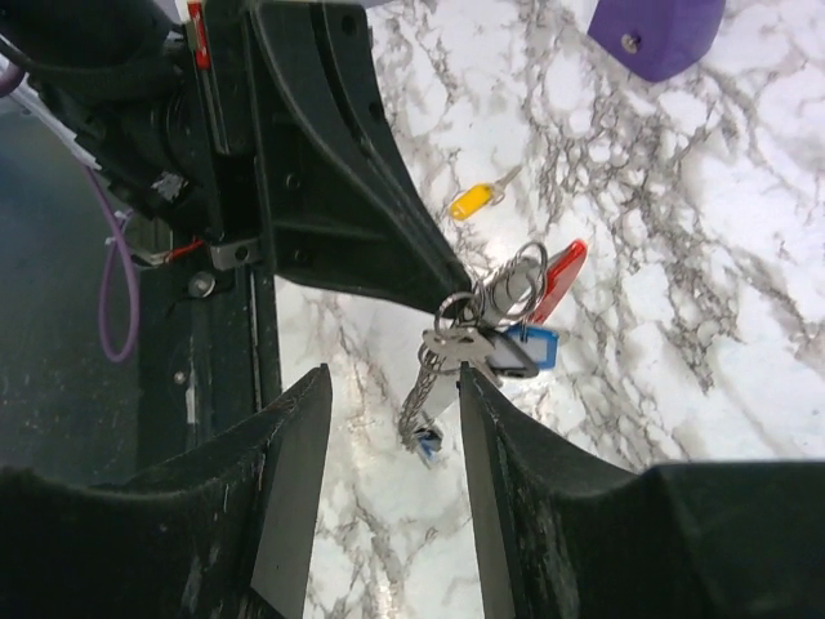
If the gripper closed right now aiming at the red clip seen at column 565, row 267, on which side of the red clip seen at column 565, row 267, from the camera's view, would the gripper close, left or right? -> left
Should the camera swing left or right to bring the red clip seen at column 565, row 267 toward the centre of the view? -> right
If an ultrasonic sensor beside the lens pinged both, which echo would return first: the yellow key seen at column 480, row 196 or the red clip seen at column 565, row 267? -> the red clip
